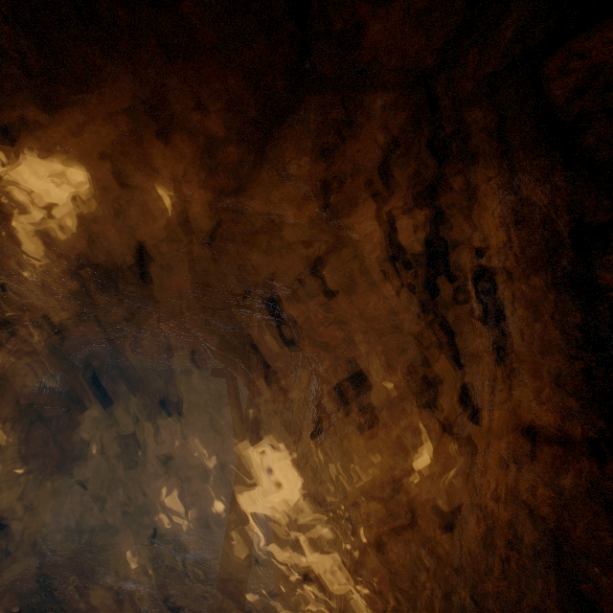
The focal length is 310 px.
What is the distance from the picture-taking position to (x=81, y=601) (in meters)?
5.25

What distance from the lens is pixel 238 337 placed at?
16.0 ft

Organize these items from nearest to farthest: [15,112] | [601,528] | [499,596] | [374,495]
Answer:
1. [601,528]
2. [499,596]
3. [15,112]
4. [374,495]

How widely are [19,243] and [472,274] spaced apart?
12.9 ft

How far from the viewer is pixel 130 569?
653cm

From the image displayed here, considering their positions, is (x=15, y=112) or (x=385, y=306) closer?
(x=15, y=112)

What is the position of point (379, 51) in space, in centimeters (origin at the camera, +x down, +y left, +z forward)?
(-93, -27, 111)

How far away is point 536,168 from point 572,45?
391mm

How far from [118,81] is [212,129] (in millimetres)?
398

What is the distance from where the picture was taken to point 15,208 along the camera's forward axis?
2.34 meters

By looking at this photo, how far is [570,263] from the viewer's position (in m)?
1.27

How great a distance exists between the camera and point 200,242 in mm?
2516

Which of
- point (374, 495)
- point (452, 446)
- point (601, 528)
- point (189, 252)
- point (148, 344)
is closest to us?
point (601, 528)

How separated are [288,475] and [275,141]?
4158 millimetres

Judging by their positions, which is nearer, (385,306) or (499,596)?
(499,596)

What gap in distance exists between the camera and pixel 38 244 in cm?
290

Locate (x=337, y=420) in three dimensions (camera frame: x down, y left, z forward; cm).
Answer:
(112, -30, 299)

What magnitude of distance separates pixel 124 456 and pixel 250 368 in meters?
7.24

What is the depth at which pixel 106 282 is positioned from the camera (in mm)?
3520

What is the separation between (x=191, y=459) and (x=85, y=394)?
3.72 metres

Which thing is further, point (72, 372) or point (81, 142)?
point (72, 372)

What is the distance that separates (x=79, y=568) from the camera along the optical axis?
20.2 feet

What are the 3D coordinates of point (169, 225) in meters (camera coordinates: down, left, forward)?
(-0.63, 1.06, 2.37)
